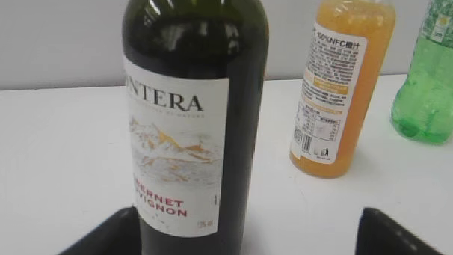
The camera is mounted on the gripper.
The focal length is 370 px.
The label at (x=336, y=56) sideways from the fingers: how far?
=> 66 millimetres right
The bottle at (x=356, y=17) sideways from the fingers: how far?
=> 75 millimetres right
tcp to the bottle at (x=356, y=17) along the approach axis, how far
=> roughly 164 millimetres
